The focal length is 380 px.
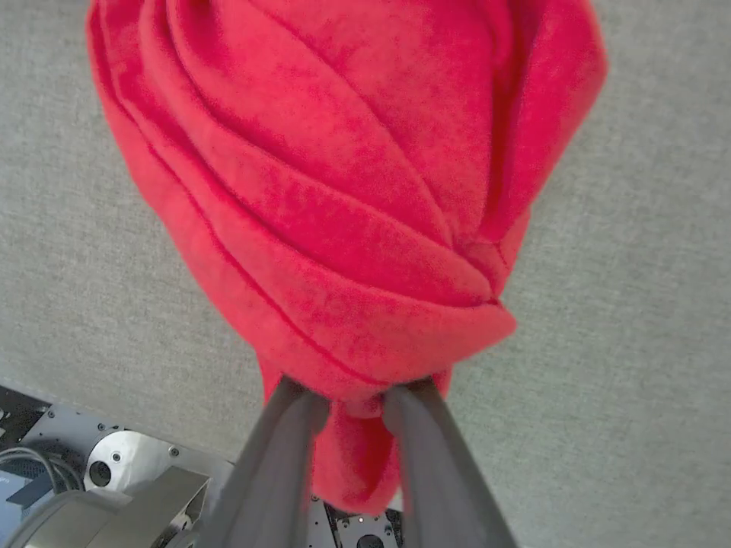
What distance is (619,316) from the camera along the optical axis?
0.119 meters

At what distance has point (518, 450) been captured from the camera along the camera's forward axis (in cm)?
13.4

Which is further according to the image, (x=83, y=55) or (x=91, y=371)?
(x=91, y=371)

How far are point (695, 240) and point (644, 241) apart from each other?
0.016 metres

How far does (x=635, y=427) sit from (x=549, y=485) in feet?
0.119

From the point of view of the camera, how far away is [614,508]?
0.137 metres

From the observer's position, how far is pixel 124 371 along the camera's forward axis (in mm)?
143

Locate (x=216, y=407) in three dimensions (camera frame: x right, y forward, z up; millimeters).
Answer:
(-58, 143, -52)

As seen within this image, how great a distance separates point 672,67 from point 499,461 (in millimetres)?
140

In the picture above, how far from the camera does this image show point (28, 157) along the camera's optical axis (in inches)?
4.83

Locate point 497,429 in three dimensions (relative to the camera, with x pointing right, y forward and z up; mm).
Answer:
(46, 132, -55)

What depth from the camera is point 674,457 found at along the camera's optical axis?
12.9 cm

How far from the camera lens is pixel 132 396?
0.477ft

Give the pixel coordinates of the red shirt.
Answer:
(342, 189)

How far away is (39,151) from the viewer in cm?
12.2

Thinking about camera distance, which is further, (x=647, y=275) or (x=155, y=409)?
(x=155, y=409)

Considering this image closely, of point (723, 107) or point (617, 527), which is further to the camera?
point (617, 527)

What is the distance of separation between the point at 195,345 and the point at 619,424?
0.496 feet
